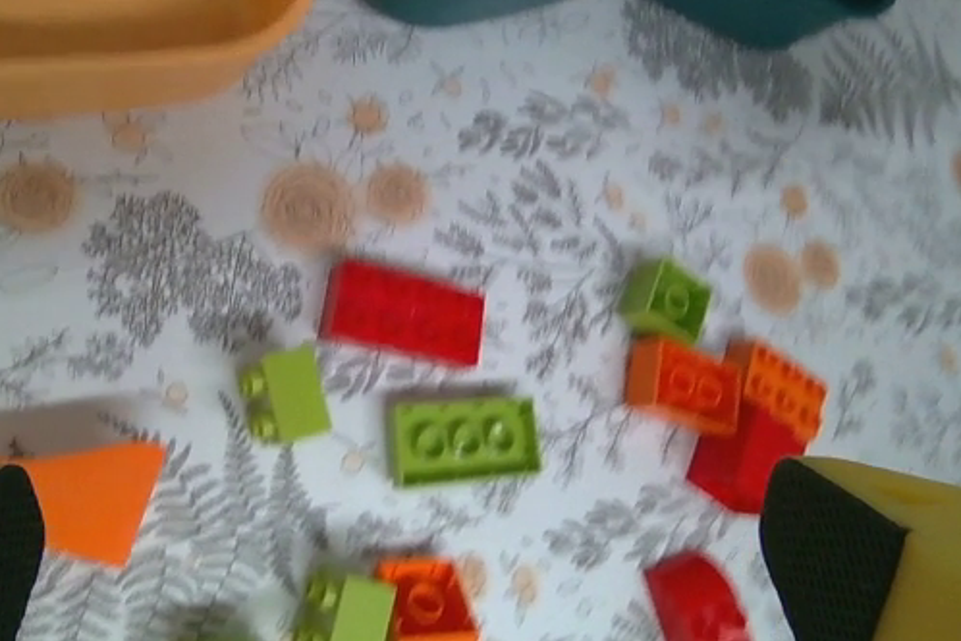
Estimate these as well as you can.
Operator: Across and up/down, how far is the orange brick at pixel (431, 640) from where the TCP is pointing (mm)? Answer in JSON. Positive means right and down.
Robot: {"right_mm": 14, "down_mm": 170}
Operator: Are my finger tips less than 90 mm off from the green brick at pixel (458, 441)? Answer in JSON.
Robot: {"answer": false}
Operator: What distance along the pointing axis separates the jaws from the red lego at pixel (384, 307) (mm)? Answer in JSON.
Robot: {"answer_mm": 184}
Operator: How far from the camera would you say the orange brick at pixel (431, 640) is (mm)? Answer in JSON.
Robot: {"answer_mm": 257}
